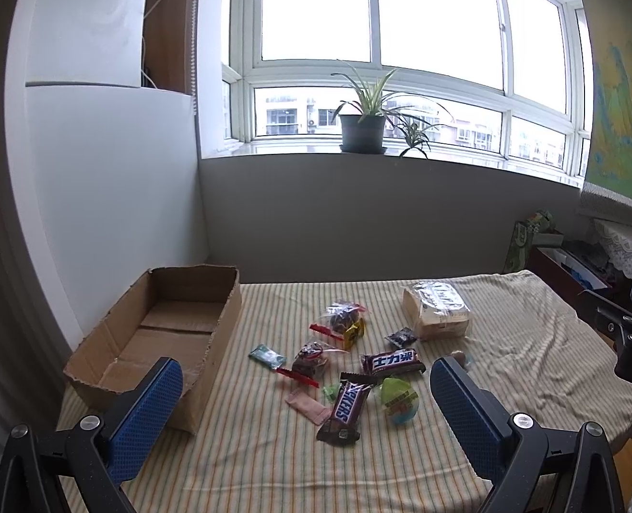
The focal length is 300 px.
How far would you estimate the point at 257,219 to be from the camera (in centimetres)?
89.4

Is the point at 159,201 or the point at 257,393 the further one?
the point at 159,201

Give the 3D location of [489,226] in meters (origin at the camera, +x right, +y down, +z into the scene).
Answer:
(0.626, -0.117, 0.935)

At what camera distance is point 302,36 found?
1262mm

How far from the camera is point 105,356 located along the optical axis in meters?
0.301

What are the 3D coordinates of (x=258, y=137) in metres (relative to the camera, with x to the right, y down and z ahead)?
(-0.304, -0.646, 1.492)

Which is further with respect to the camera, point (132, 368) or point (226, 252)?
point (226, 252)

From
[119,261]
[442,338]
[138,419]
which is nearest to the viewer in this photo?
[138,419]

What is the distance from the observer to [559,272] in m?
0.708

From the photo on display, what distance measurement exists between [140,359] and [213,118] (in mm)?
837

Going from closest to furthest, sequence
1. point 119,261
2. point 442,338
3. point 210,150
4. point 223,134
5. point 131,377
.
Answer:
point 131,377, point 442,338, point 119,261, point 210,150, point 223,134

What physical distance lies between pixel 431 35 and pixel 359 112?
1109 millimetres

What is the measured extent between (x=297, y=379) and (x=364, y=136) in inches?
28.62

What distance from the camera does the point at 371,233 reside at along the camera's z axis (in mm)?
928

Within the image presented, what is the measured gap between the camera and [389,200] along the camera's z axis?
0.887 m

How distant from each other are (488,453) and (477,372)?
1.041 feet

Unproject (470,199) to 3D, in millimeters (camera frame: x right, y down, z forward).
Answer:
(520, -197, 892)

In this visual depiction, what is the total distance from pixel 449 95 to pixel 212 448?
5.994ft

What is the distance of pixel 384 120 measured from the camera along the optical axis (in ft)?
2.675

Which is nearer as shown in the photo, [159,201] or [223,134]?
[159,201]

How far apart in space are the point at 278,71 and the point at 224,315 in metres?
1.428

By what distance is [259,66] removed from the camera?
1.301 metres

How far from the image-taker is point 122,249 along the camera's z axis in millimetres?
436
